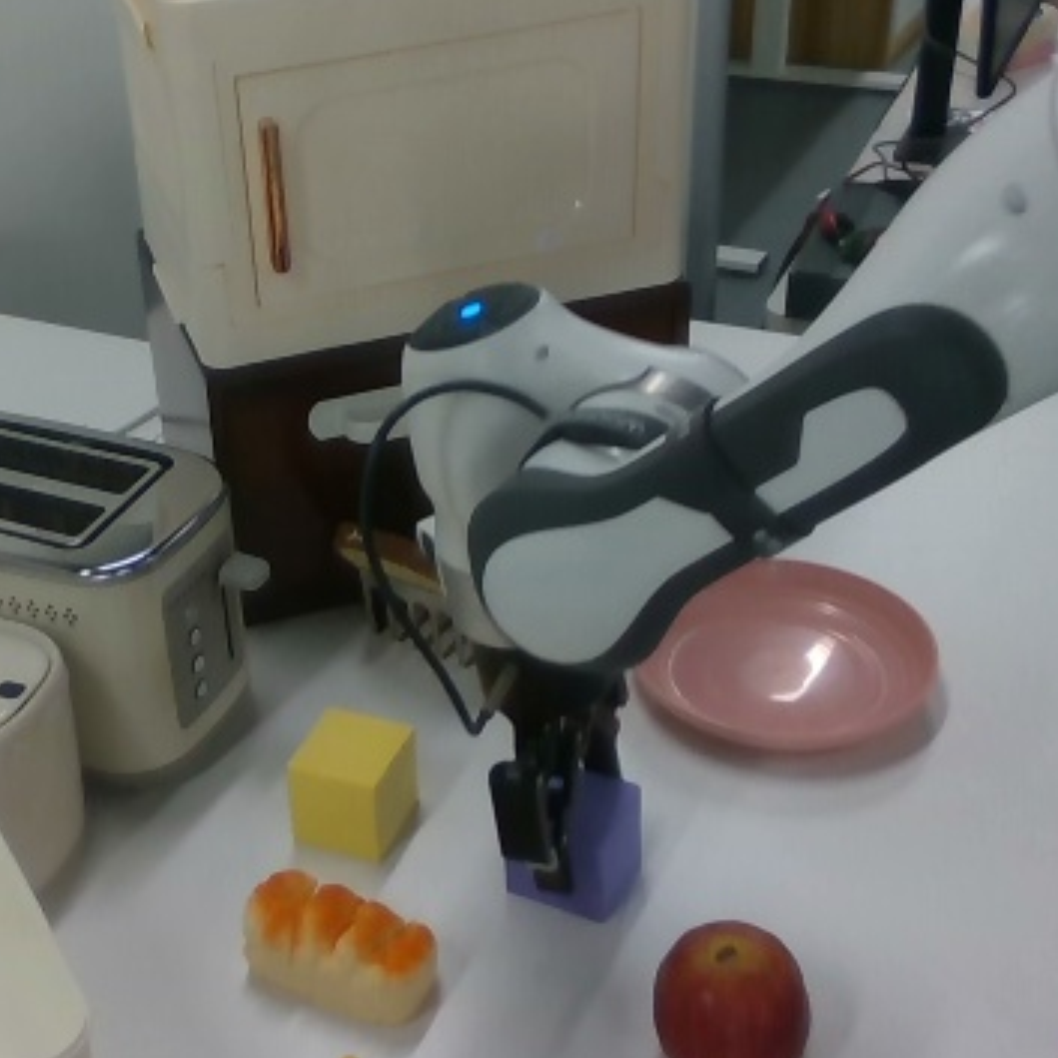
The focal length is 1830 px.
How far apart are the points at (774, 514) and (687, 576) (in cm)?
5.0
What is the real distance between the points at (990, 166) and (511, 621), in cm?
27.2
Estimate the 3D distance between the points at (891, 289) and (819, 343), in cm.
3.4
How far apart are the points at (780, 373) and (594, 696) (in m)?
0.30
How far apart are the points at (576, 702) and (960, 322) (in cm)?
35.6
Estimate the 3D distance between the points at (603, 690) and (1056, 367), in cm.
35.5
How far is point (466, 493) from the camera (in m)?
0.90
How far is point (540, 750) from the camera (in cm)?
98.0
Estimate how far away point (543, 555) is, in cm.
78.0
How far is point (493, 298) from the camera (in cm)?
88.7
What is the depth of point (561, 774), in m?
1.00
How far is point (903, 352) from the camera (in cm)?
67.5
